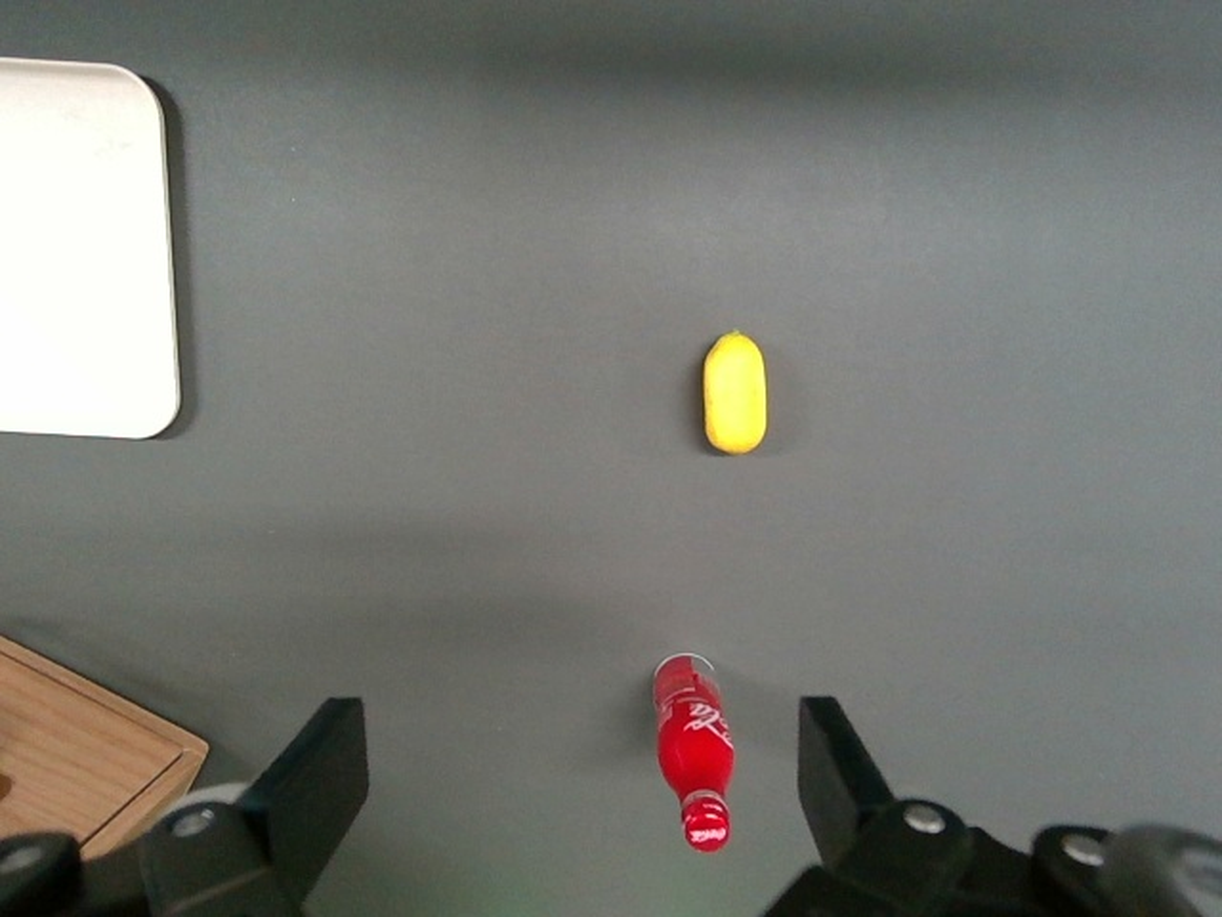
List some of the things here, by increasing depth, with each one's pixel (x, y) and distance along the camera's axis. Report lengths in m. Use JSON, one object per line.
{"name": "red soda bottle", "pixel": [695, 746], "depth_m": 0.485}
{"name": "wooden box", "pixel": [81, 759], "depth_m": 0.547}
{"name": "white rectangular tray", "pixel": [88, 346], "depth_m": 0.559}

